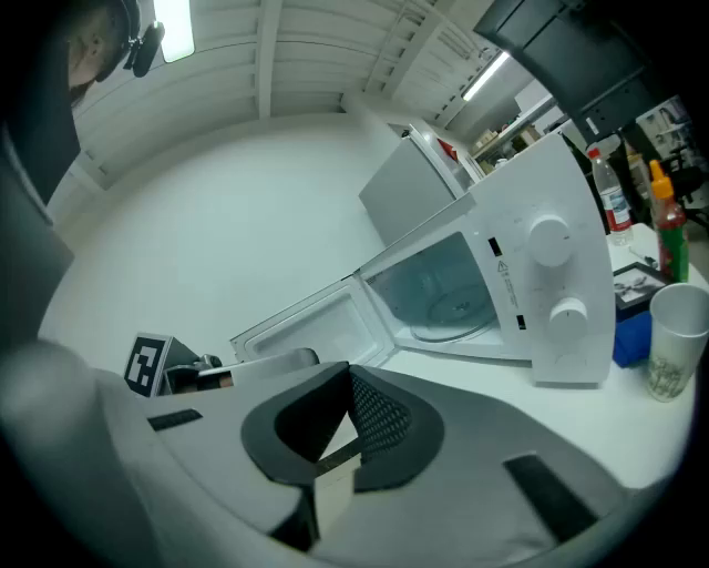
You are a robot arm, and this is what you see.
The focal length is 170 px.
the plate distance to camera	15 inches
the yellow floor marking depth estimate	Yellow floor marking not visible
